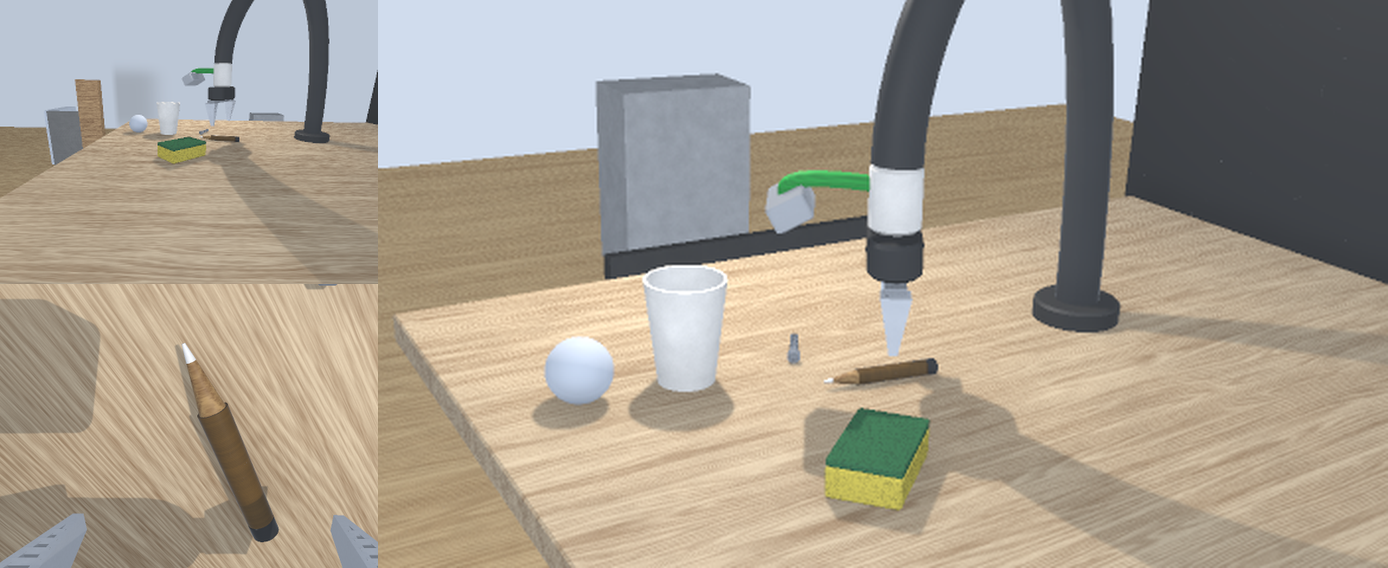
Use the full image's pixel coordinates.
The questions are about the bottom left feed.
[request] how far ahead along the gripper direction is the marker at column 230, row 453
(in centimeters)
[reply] Approximately 3.6 cm
